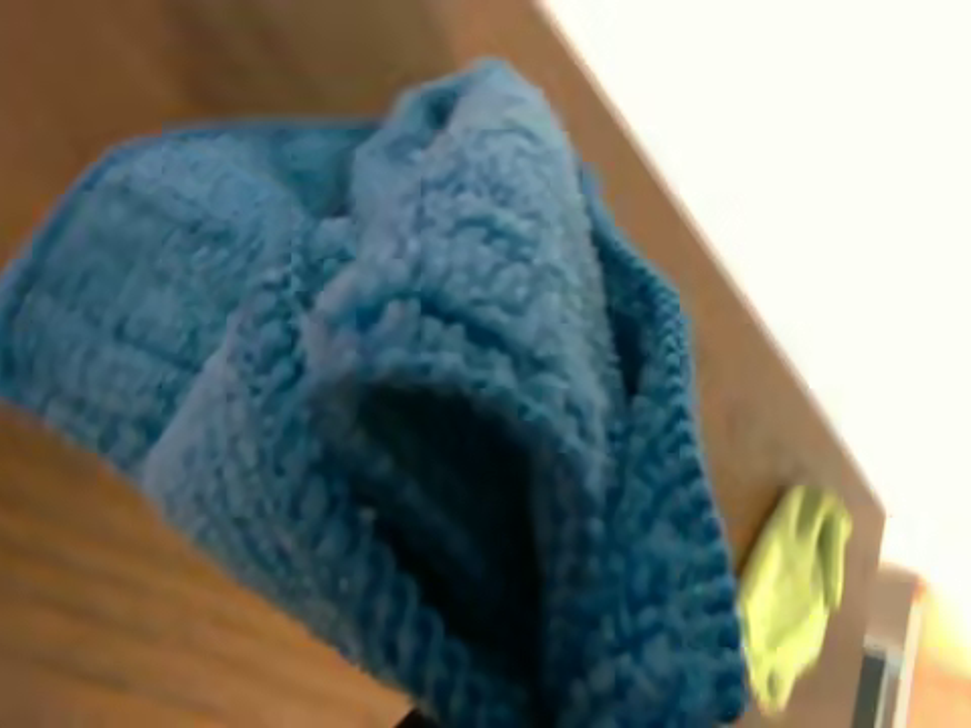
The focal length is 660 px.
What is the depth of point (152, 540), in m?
0.200
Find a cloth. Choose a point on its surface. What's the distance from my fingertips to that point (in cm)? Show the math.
Where the fingertips would meet: at (549, 598), depth: about 9.5 cm
Cloth: at (789, 593), depth: about 55.4 cm
Forward = object depth - fingertip depth = 55.4 - 9.5 = 45.9 cm
Right of the fingertips: about 19.9 cm
Down from the fingertips: about 15.9 cm
Distance = sqrt(forward^2 + right^2 + down^2) = sqrt(45.9^2 + 19.9^2 + 15.9^2) = 52.5 cm
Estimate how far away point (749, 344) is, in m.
0.534
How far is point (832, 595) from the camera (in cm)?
58.4
